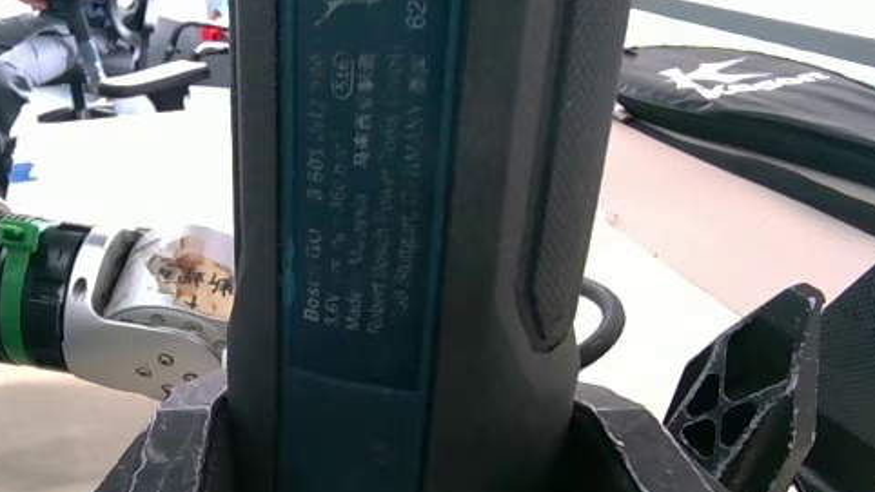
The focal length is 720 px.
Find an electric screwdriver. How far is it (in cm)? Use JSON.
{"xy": [431, 26], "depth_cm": 5.7}
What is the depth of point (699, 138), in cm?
62.2
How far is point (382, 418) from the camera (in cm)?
6.6
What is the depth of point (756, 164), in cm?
55.0
